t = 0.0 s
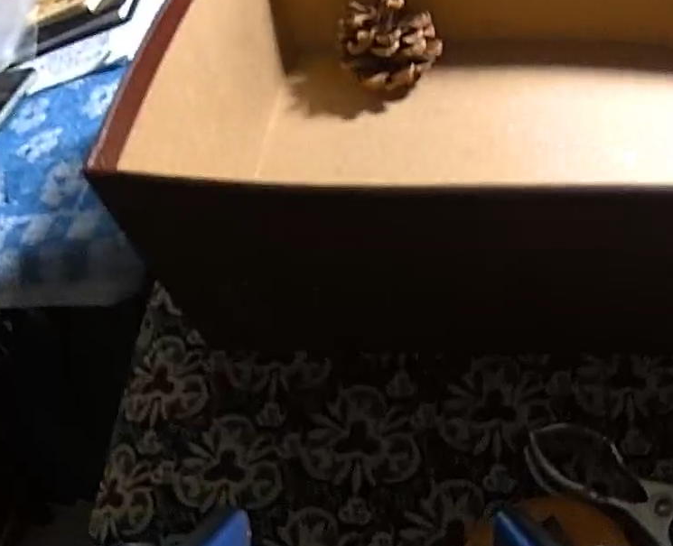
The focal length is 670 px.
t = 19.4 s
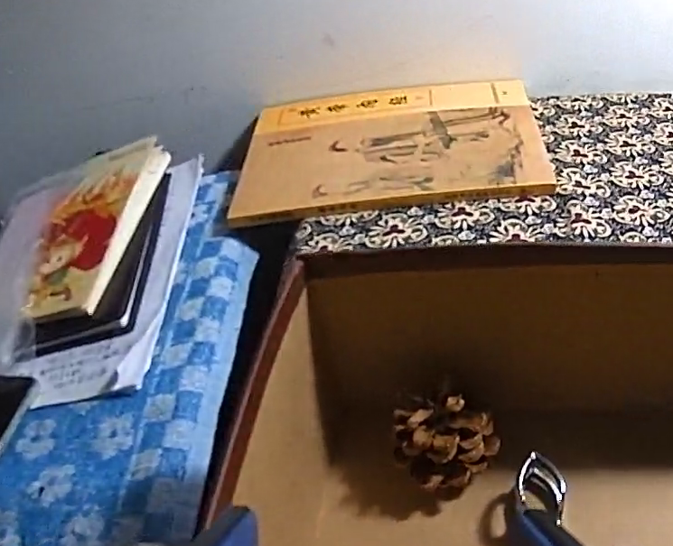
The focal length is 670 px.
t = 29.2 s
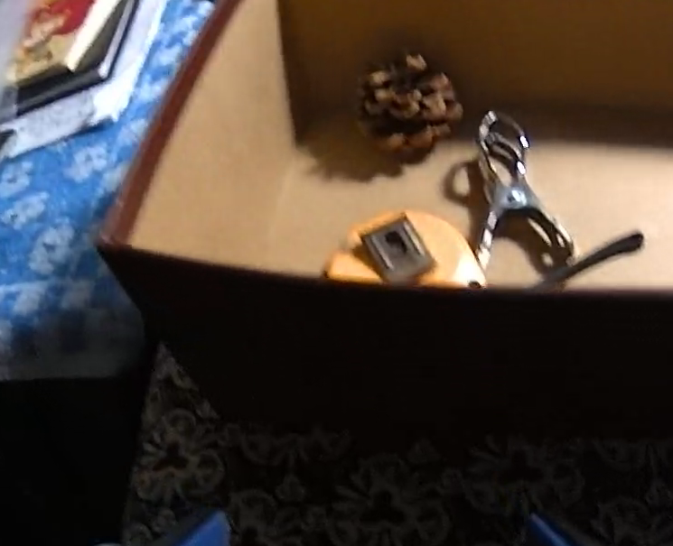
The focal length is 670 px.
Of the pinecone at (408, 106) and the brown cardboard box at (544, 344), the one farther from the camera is the pinecone.
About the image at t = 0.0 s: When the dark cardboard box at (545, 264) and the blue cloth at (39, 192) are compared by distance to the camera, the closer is the dark cardboard box.
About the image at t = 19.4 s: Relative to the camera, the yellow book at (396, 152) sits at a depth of 0.546 meters.
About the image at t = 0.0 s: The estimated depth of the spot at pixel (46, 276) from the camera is 0.347 meters.
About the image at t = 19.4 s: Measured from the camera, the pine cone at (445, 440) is 0.293 meters away.
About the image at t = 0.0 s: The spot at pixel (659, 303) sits 0.184 meters from the camera.
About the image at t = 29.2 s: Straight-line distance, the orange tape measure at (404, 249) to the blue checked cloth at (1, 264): 0.254 meters.
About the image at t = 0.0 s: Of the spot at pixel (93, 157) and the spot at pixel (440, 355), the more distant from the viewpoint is the spot at pixel (440, 355).
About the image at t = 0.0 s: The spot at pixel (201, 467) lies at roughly 0.240 meters from the camera.
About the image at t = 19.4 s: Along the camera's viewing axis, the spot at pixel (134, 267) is 0.511 meters out.
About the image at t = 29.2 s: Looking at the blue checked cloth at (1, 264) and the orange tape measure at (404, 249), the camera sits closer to the orange tape measure.
